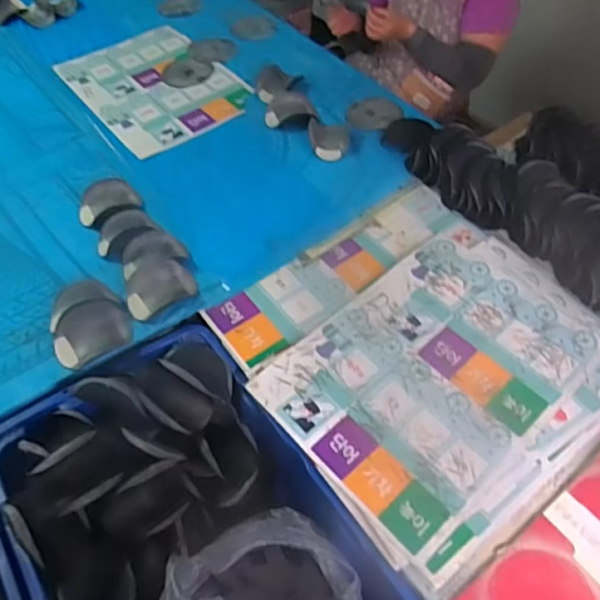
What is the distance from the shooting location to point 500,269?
117.3cm

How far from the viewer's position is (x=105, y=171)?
1.39 m

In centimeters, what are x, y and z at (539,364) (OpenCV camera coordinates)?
(43.2, 11.5, 102.3)

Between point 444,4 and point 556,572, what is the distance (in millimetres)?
1524

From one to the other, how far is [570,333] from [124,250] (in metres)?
0.92

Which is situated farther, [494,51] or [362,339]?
[494,51]

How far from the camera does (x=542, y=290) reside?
44.76 inches

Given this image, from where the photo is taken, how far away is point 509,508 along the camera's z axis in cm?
87.2

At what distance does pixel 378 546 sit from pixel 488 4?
1512 mm

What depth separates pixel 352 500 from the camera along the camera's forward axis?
2.872 feet

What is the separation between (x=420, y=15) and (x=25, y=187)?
4.099 feet

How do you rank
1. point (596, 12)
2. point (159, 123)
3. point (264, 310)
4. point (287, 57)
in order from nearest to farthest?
point (264, 310) < point (159, 123) < point (287, 57) < point (596, 12)

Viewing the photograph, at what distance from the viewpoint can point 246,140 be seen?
1.46m

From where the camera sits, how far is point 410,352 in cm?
104.1

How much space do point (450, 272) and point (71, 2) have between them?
1695mm

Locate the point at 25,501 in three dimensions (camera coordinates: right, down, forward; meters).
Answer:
(-0.421, 0.308, 0.878)

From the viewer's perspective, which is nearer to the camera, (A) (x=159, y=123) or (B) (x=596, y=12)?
(A) (x=159, y=123)

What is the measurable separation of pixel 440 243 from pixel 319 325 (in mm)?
344

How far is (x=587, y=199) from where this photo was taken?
1125 mm

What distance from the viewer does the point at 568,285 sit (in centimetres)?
112.0

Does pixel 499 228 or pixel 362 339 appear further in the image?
pixel 499 228

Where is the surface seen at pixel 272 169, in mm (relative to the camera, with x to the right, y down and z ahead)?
(-67, -325, 1384)

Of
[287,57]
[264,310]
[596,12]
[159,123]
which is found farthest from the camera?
[596,12]
